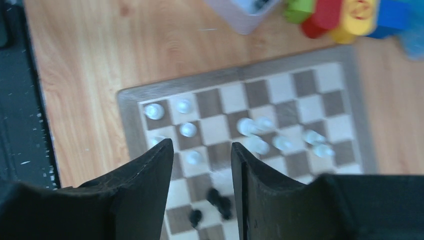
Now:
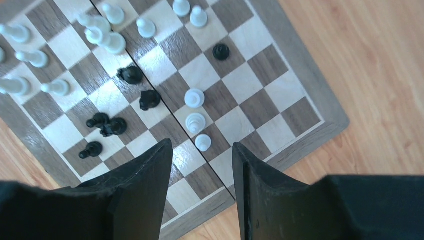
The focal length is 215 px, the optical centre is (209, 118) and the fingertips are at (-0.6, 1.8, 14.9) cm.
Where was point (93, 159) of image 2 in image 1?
[189, 223]
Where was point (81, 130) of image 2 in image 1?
[191, 196]
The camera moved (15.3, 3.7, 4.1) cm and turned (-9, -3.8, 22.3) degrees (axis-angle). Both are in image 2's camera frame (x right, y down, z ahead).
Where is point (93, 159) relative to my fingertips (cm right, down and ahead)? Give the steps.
Match in image 1: (189, 223)
Lens distortion: small
Without the rotation = (189, 223) rotated by (9, 3.8, -22.3) degrees = (236, 182)
Disparity in x = 236 - 93 = 143 px
Pixels from centre = 236 - 209 = 27 px
Depth = (focal length * move right - pixels from centre * move ahead) / disparity = (215 * 15.3 - 27 * 4.1) / 143 = (3289.5 - 110.7) / 143 = 3178.8 / 143 = 22.2 cm
Right of the camera = (x - centre x) * depth / focal length = (93 - 209) * 22.2 / 215 = -12.0 cm
Down from the camera = (y - centre y) * depth / focal length = (159 - 118) * 22.2 / 215 = 4.2 cm
Offset = (right, down, depth) - fingertips = (-12.0, 4.2, 22.2) - (-0.6, 1.8, 14.9) = (-11.4, 2.4, 7.3) cm
Between the fingers? no
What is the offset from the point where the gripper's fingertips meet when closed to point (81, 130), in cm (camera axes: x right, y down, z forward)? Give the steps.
Match in image 1: (191, 196)
Lens distortion: small
Without the rotation = (191, 196) rotated by (9, 3.8, -22.3) degrees = (229, 159)
Disparity in x = 229 - 81 = 148 px
Pixels from centre = 229 - 209 = 20 px
Depth = (focal length * move right - pixels from centre * move ahead) / disparity = (215 * 15.3 - 20 * 4.1) / 148 = (3289.5 - 82) / 148 = 3207.5 / 148 = 21.7 cm
Right of the camera: about -13.1 cm
Down from the camera: about 1.2 cm
Offset = (right, down, depth) - fingertips = (-13.1, 1.2, 21.7) - (-0.6, 1.8, 14.9) = (-12.5, -0.6, 6.8) cm
Between the fingers? no
